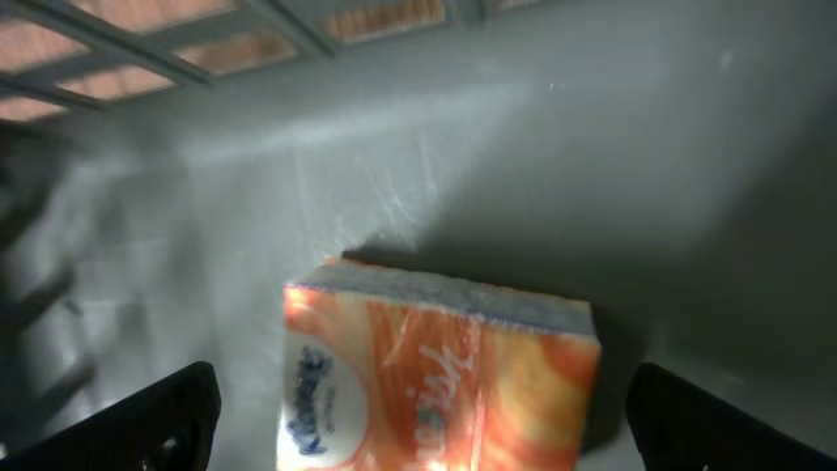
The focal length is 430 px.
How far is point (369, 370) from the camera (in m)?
0.098
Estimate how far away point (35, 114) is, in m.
0.120
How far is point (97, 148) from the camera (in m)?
0.135
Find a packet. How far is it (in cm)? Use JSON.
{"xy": [440, 372], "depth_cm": 9.4}
